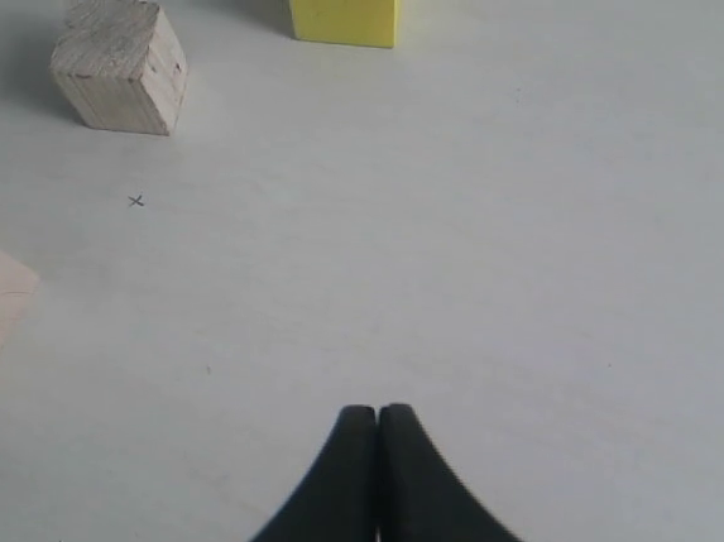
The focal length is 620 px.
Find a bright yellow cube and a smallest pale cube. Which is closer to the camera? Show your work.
Bright yellow cube: pixel (339, 22), depth ≈ 36.3 cm
Smallest pale cube: pixel (120, 68), depth ≈ 31.8 cm
Depths: 31.8 < 36.3
Closer: smallest pale cube
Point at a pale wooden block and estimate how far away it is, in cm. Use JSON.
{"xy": [1, 284], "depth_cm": 30.7}
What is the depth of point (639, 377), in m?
0.306
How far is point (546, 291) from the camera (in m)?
0.323
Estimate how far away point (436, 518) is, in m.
0.077
